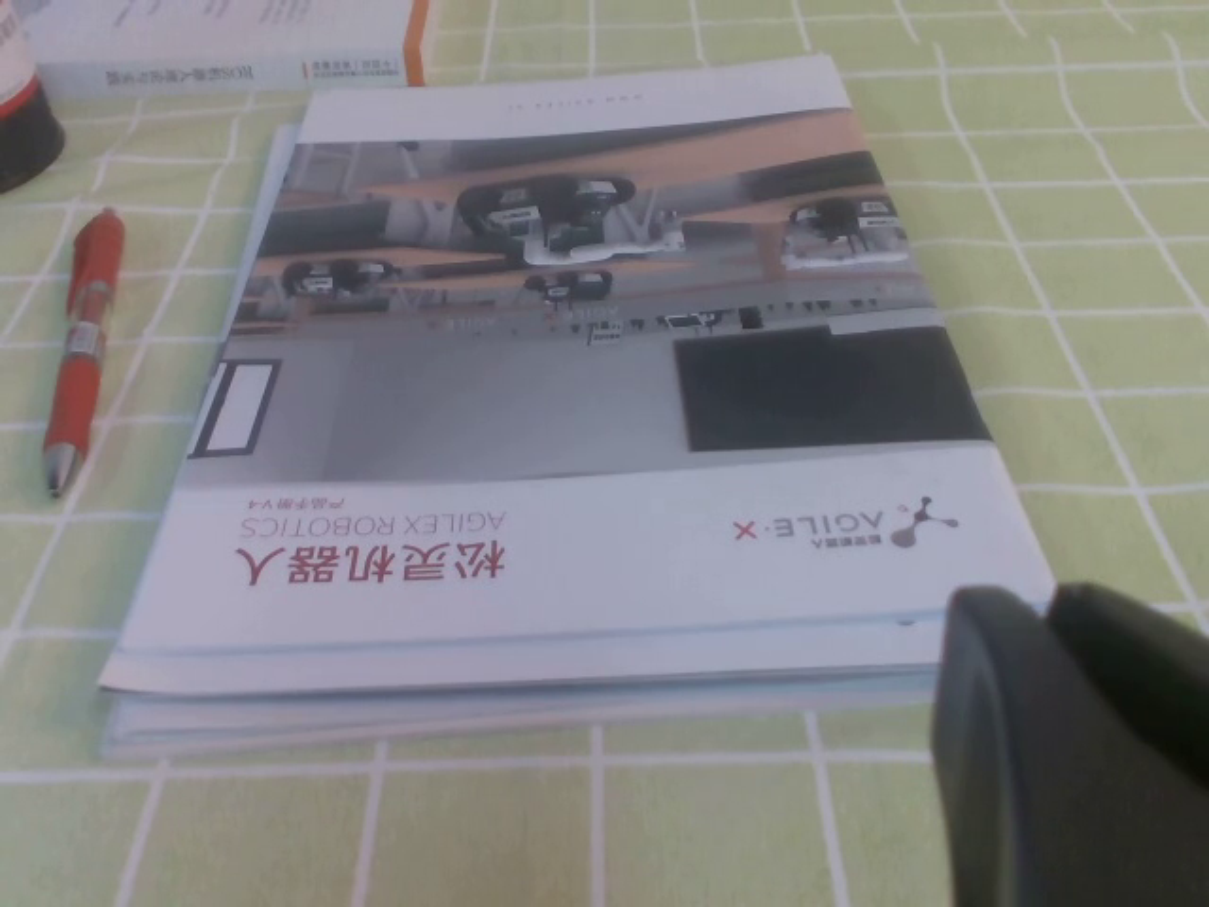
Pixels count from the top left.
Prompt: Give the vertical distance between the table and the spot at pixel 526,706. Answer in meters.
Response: 0.000 m

